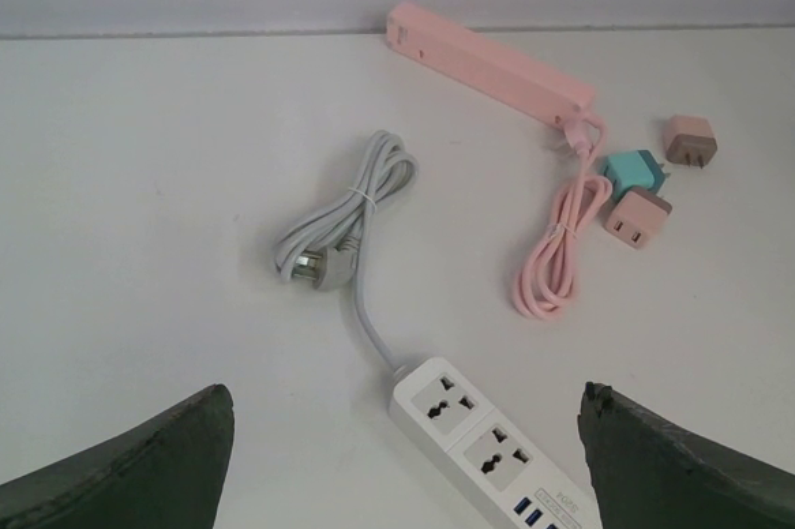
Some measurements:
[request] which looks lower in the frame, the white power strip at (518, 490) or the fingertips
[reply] the white power strip at (518, 490)
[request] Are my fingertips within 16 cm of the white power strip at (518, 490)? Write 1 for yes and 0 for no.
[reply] 0
